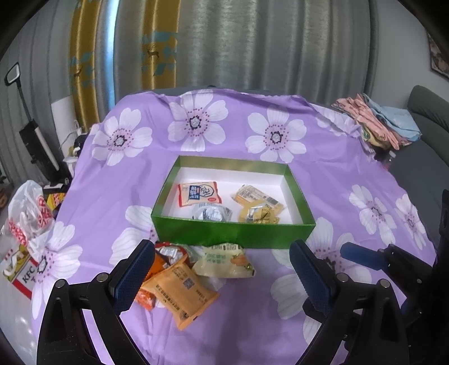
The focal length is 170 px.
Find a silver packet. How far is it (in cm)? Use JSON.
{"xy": [212, 212], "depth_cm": 30.5}
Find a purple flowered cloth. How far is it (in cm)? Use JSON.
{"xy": [351, 174], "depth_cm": 53.7}
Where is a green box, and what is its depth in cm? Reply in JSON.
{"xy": [233, 235], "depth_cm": 27.2}
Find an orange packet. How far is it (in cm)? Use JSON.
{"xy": [182, 289], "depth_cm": 19.8}
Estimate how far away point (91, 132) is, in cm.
50.5
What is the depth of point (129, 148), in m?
0.550
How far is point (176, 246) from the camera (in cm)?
27.1
